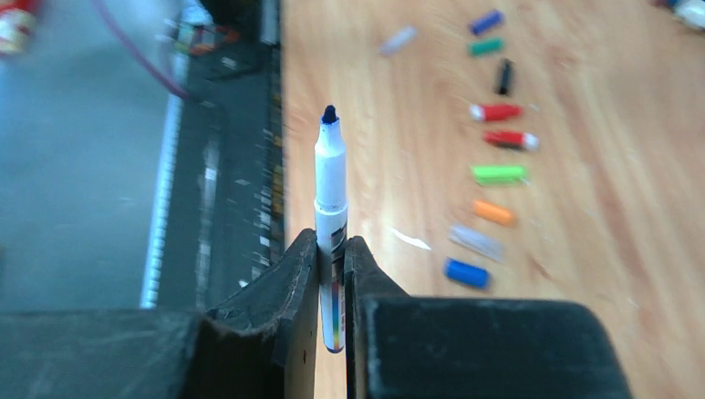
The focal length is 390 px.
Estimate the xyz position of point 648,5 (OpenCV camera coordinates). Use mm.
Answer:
(268, -175, 352)

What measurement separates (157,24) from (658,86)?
587 millimetres

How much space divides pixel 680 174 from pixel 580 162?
0.222 ft

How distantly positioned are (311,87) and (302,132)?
5.6 centimetres

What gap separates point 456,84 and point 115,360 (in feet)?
1.26

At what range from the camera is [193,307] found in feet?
1.18

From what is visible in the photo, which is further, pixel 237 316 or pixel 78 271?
pixel 78 271

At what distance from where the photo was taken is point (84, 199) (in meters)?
0.45

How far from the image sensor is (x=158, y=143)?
1.478ft

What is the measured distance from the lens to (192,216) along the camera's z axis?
39.7cm

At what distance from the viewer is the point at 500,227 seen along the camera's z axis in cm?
31.5

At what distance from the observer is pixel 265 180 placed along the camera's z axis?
39.3cm

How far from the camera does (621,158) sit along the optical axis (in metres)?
0.31

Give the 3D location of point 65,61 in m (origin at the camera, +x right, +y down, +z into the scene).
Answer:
(-0.423, -0.203, 0.564)

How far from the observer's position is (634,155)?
0.31 m

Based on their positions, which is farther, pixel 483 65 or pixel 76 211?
pixel 76 211

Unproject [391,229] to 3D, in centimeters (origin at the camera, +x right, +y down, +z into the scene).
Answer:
(3.4, 2.6, 33.9)

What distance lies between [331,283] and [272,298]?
4.9 cm

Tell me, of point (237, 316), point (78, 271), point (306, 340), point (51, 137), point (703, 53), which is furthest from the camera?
point (51, 137)

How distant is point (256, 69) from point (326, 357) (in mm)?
322

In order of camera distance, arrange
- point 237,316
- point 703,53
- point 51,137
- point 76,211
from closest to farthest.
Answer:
point 237,316 → point 703,53 → point 76,211 → point 51,137

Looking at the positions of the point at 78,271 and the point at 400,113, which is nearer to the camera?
the point at 400,113

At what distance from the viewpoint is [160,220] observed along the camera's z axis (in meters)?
0.41
